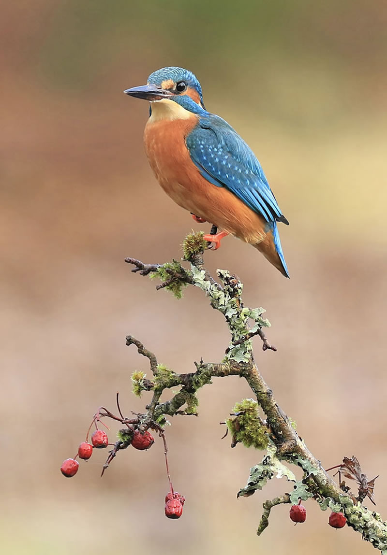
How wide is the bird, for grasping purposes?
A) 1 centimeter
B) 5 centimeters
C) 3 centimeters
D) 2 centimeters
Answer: B
